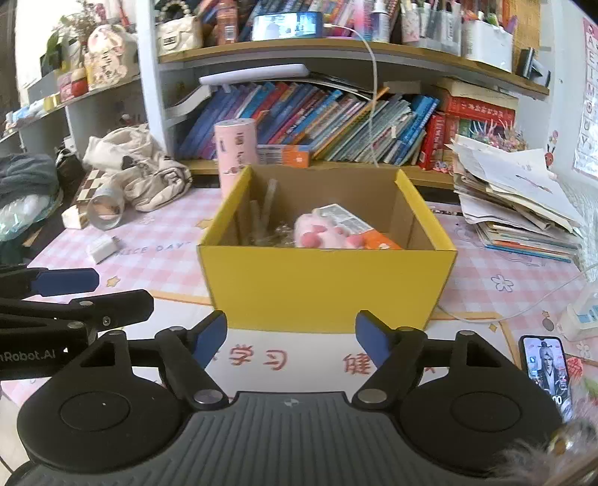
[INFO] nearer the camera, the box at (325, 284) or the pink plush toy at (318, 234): The box.
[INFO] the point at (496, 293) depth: 0.333 m.
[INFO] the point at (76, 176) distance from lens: 0.574 m.
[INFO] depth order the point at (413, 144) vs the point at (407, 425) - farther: The point at (413, 144).
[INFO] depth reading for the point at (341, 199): 0.435 m.
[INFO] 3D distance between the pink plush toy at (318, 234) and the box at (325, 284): 0.091 m.
